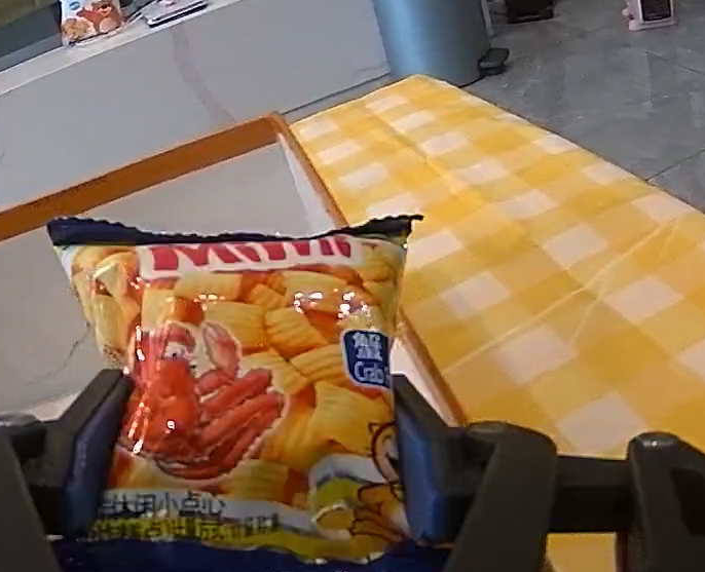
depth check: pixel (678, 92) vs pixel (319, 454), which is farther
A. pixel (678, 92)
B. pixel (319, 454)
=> A
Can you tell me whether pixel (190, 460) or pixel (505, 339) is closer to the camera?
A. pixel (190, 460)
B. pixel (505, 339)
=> A
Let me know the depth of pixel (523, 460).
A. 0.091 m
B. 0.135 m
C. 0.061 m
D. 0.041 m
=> A
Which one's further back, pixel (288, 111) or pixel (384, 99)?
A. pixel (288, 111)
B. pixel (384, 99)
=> A
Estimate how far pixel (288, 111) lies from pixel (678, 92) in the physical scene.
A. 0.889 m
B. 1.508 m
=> A
